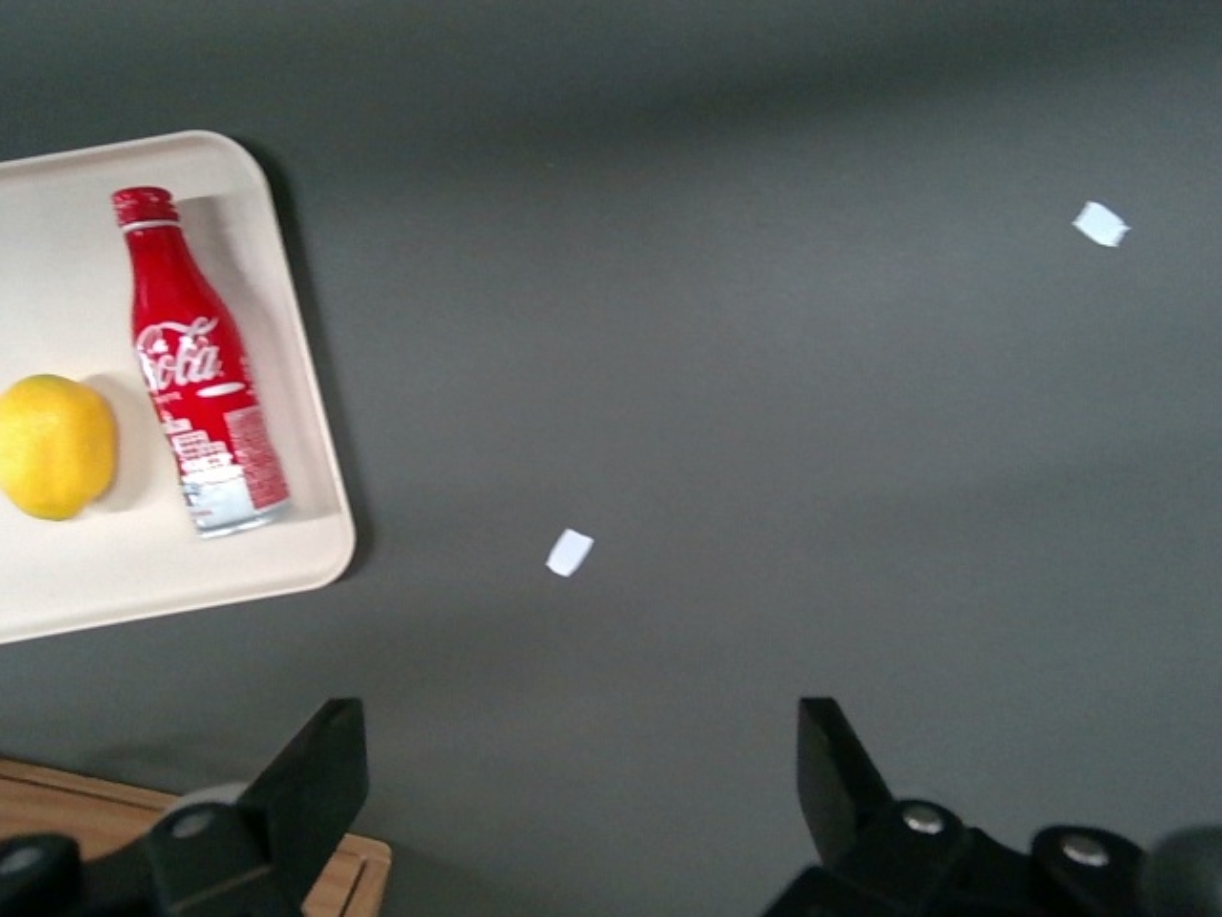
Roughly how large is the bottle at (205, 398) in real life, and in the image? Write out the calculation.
True span ~ 18.7 cm
Edge pixels: (135, 187), (249, 528)
Apparent span = sqrt((249 - 135)**2 + (528 - 187)**2) = 360 px
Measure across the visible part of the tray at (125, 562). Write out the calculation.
True span ~ 27.3 cm
Edge pixels: (101, 148), (181, 611)
Apparent span = sqrt((181 - 101)**2 + (611 - 148)**2) = 470 px
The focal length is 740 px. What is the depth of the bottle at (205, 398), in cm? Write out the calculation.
Depth = focal length * true span / apparent span = 740 * 18.7 / 360 = 38.4 cm
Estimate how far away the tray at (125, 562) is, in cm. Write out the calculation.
Depth = focal length * true span / apparent span = 740 * 27.3 / 470 = 43.0 cm
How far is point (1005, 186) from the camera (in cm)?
43.2
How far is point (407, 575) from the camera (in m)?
0.461
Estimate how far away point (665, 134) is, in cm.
41.9
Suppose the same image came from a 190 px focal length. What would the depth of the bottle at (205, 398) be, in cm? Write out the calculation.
Depth = focal length * true span / apparent span = 190 * 18.7 / 360 = 9.9 cm
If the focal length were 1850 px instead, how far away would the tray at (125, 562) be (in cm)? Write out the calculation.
Depth = focal length * true span / apparent span = 1850 * 27.3 / 470 = 107.5 cm
